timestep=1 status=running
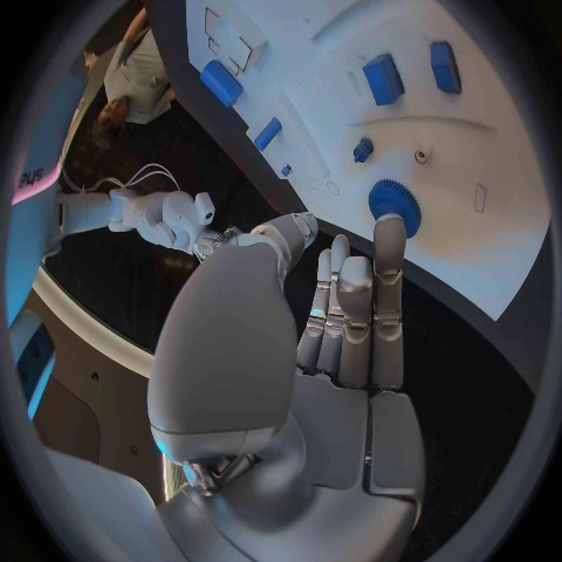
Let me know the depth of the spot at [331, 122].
That's 0.125 m.
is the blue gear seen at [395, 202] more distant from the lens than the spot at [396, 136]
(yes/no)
Yes
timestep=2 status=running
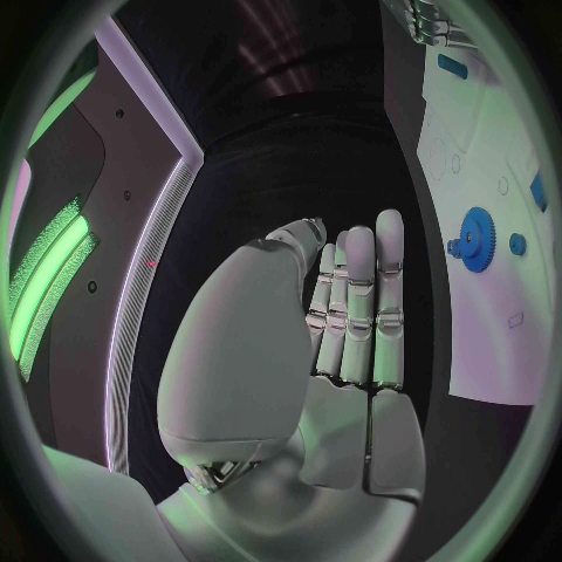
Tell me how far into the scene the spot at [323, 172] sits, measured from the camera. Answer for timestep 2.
Approximately 0.804 m.
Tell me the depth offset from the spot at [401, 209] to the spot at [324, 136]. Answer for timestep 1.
0.024 m behind.
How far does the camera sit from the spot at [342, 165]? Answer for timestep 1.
The depth is 0.168 m.
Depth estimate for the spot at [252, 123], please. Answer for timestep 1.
Its depth is about 0.224 m.
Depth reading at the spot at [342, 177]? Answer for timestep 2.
0.750 m, roughly.
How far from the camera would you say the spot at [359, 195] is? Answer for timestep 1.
The spot at [359, 195] sits about 0.189 m away.
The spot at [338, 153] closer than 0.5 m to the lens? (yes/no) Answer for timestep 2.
No
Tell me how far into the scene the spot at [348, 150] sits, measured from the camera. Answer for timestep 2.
Maybe 0.776 m.
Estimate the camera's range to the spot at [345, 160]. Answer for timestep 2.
About 0.768 m.
